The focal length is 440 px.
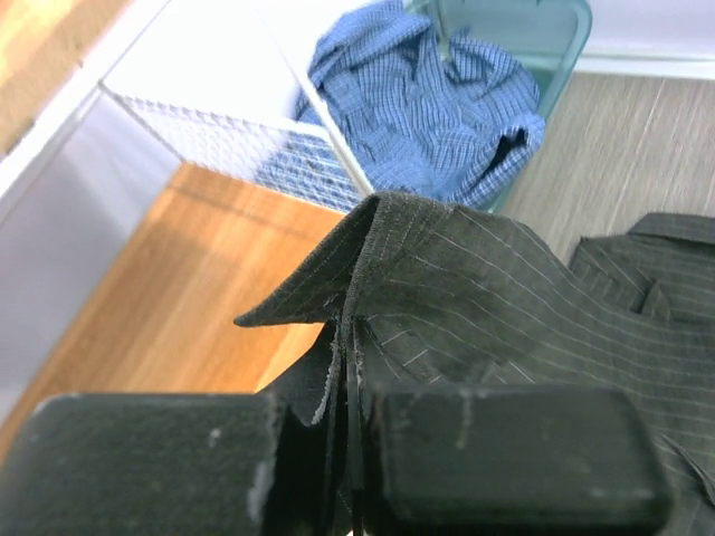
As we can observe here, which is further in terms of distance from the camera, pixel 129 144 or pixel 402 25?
pixel 402 25

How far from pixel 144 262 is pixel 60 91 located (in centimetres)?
21.0

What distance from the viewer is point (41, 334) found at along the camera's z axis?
35.1 cm

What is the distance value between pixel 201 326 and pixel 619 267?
1.227ft

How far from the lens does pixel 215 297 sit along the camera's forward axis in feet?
0.854

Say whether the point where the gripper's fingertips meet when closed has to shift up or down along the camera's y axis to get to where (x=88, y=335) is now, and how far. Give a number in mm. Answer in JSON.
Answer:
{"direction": "down", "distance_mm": 25}

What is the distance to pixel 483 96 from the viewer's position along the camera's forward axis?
0.562m

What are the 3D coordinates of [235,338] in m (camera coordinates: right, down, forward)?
(-0.068, 0.038, 0.242)

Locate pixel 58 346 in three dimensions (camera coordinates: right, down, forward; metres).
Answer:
(-0.207, 0.053, 0.299)

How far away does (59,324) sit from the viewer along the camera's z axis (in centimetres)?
36.0

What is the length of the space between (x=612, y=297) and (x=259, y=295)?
13.08 inches

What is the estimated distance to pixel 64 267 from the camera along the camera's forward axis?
35.1 cm

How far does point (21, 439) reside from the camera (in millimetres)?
32

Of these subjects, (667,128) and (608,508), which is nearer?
(608,508)

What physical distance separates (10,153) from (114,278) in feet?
0.736

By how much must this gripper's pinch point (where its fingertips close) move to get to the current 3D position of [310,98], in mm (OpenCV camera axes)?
(-15, -82, 14)

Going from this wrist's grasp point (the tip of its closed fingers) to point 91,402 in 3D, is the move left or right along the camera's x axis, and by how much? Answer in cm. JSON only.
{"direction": "left", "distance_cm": 1.7}

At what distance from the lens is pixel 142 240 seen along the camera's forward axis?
30.9cm

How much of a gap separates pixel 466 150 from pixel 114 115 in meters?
0.348

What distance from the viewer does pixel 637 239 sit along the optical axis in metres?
0.415

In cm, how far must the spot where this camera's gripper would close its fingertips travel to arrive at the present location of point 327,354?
4.2

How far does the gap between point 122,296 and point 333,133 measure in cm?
20.1

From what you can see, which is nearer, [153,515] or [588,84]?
[153,515]

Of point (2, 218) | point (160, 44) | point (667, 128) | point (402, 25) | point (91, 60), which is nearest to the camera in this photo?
point (91, 60)

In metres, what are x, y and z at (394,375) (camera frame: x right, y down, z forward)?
(0.008, 0.022, 0.093)

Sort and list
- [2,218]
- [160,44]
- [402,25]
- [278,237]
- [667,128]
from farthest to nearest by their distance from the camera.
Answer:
[402,25], [667,128], [160,44], [2,218], [278,237]

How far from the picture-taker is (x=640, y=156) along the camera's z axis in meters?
0.463
